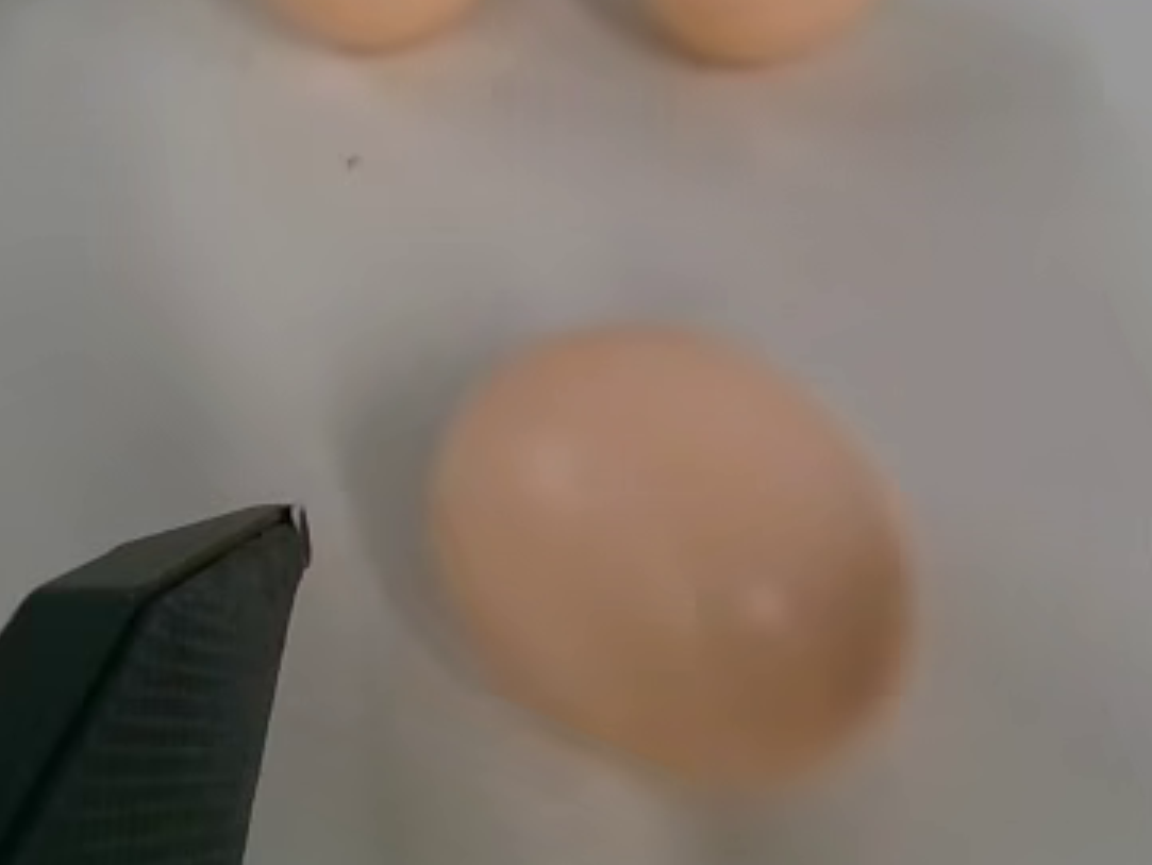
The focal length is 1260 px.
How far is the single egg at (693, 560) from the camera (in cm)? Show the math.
Real size ≈ 4.6 cm
Endpoints: (437, 445), (903, 654)
Size in pixels = √((903 − 437)² + (654 − 445)²) = 511 px
Depth = focal length × real size / size in pixels = 1260 × 4.6 / 511 = 11.3 cm
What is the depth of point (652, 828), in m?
0.111
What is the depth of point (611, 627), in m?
0.104
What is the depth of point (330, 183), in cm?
15.1
